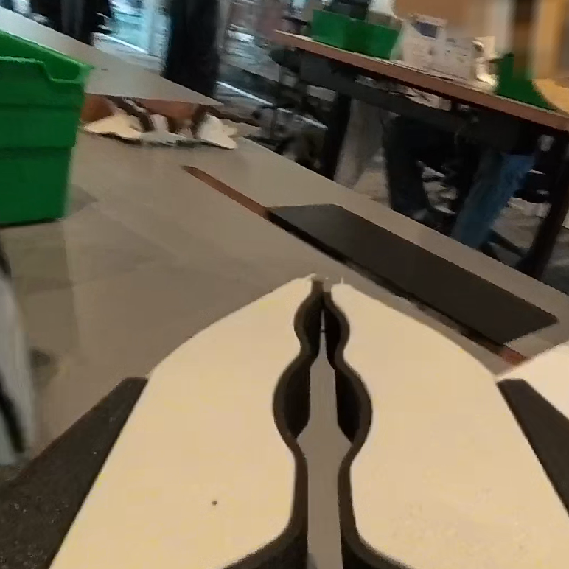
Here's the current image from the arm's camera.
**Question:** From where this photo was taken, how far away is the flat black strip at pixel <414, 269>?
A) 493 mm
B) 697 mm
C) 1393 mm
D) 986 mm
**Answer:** A) 493 mm

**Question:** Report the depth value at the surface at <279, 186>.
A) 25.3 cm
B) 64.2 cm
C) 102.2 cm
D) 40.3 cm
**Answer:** B) 64.2 cm

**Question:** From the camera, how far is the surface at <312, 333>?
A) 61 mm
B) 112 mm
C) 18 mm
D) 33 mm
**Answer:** B) 112 mm

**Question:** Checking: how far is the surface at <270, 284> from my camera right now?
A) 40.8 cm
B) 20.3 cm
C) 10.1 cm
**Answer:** A) 40.8 cm

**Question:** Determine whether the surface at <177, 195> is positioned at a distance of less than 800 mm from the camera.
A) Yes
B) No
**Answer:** A) Yes

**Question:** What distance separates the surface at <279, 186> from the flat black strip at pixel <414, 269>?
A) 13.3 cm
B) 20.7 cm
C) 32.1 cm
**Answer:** B) 20.7 cm

